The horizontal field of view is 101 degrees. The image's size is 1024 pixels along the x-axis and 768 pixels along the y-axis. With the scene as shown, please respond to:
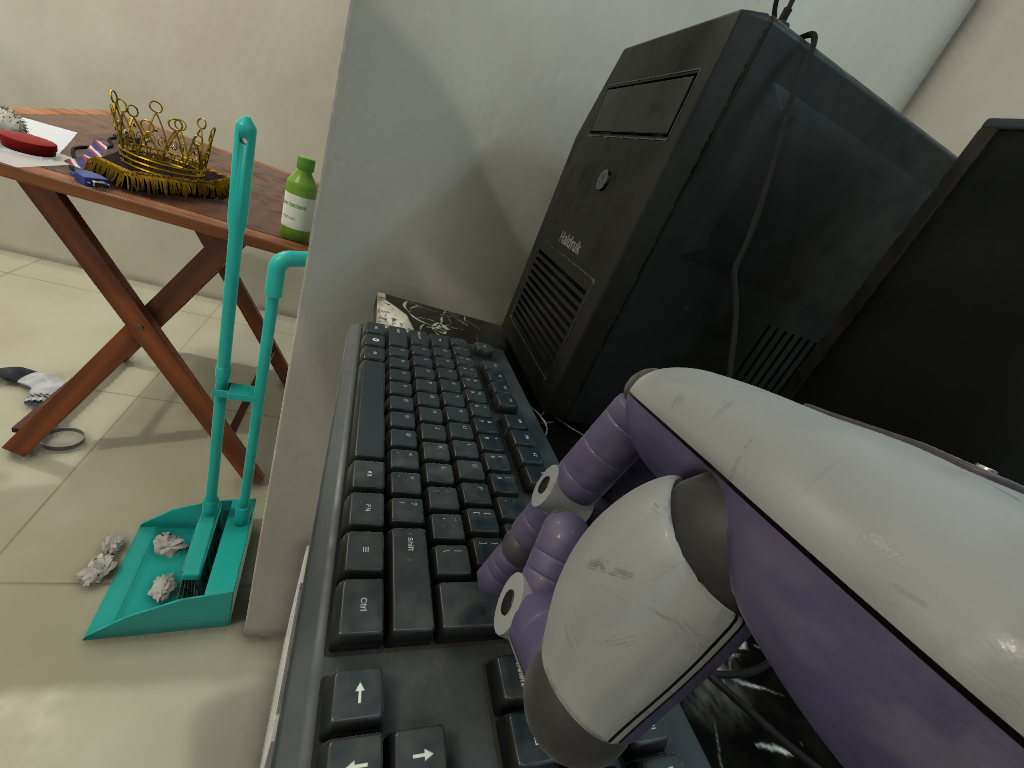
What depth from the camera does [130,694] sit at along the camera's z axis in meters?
0.73

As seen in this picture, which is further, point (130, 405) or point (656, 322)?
point (130, 405)

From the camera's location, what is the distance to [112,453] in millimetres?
1104

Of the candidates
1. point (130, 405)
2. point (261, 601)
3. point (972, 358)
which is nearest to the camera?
point (972, 358)

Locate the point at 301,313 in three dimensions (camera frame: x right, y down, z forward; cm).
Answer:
(-27.7, -9.3, 56.1)

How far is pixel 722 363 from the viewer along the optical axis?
40.5 cm

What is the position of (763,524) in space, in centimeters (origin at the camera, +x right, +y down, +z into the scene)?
(3.6, 2.0, 6.2)

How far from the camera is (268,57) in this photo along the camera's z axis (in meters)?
1.58

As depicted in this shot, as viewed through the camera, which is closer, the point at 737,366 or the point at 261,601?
the point at 737,366

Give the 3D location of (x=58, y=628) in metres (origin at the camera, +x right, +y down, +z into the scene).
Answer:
(-0.817, 0.440, 0.769)

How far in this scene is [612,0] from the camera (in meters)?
0.47

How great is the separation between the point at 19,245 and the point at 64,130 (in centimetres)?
130.9

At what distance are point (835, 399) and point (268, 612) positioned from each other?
0.99 metres

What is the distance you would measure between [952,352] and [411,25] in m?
0.55

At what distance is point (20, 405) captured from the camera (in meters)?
1.12

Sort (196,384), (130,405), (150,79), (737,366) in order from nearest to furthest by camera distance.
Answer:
(737,366)
(196,384)
(130,405)
(150,79)

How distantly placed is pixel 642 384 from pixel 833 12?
71.5cm

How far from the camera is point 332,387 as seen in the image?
62.7 cm

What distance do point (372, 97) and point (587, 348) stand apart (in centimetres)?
36.7

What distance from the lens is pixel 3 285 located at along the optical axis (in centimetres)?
150.3

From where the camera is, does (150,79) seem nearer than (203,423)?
No

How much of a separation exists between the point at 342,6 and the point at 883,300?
201.7 cm

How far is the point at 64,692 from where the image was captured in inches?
27.67
